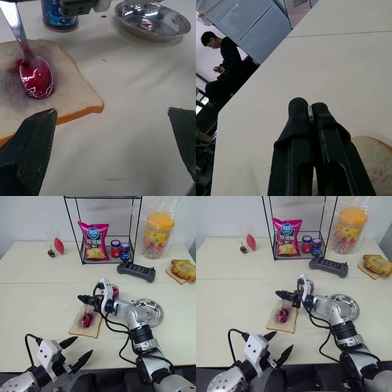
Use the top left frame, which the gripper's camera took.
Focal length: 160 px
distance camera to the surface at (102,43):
26.0 centimetres.
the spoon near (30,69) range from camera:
14.8 centimetres.
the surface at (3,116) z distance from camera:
14.0 centimetres.
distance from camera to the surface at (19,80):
16.8 centimetres.
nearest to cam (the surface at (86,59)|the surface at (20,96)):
The surface at (20,96).
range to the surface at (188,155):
7.8 centimetres.
